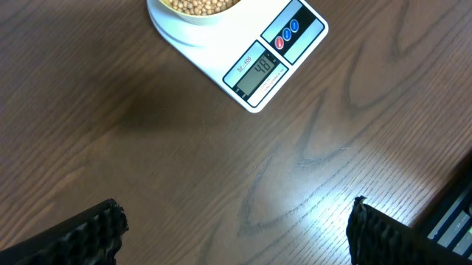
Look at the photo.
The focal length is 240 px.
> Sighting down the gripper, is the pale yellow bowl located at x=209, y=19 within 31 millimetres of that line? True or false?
False
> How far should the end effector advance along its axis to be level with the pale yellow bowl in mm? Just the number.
205
